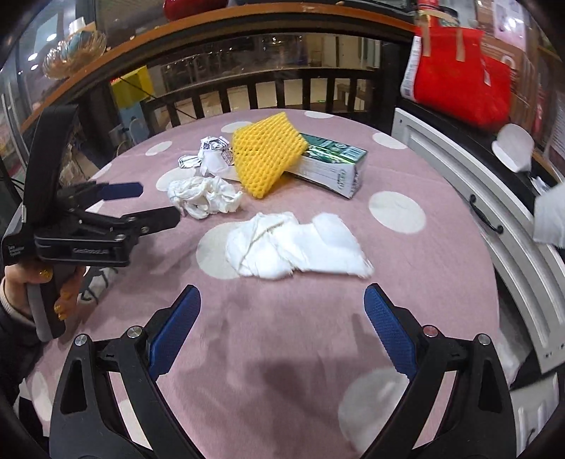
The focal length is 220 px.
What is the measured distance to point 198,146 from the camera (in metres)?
0.380

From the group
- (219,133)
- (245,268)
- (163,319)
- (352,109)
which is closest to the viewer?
(163,319)

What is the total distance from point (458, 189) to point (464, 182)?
2.6 centimetres

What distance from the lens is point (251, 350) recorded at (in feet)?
0.448

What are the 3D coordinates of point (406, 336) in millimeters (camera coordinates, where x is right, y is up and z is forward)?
(48, -42, 67)

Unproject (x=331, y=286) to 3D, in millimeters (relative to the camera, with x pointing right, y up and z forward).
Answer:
(39, -47, 168)

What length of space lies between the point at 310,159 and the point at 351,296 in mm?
149

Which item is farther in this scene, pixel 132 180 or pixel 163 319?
pixel 132 180

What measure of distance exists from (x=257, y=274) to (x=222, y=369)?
0.082 metres

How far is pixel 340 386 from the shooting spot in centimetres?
11.3

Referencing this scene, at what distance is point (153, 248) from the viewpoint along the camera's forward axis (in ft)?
0.687

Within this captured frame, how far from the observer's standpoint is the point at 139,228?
0.131 m

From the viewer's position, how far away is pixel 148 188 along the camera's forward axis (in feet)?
0.975

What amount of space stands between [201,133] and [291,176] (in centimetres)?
29.3

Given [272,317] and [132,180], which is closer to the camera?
[272,317]

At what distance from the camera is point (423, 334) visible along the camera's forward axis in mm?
64

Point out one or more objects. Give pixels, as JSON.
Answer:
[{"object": "net", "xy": [265, 154]}]

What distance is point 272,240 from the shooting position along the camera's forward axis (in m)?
0.187
